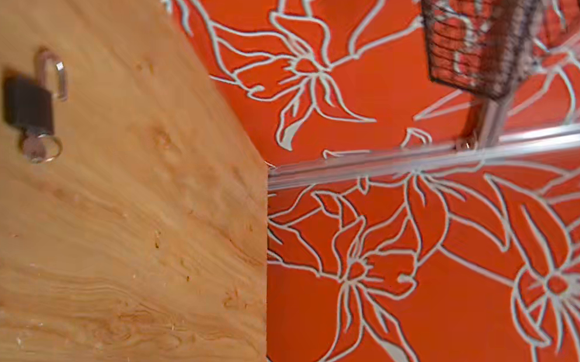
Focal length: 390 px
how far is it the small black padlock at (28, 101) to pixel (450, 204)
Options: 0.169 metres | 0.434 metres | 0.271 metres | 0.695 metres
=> 0.695 metres
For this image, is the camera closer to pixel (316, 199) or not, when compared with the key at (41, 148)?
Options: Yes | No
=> No
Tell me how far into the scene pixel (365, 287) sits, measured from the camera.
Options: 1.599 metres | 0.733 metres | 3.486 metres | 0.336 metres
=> 0.733 metres
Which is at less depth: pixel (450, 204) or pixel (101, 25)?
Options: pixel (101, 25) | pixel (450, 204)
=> pixel (101, 25)
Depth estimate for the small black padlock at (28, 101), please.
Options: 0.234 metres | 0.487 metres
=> 0.234 metres
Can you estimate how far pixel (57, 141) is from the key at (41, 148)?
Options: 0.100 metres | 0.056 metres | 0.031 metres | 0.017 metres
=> 0.017 metres
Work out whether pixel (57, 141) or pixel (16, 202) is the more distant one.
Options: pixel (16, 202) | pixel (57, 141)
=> pixel (57, 141)
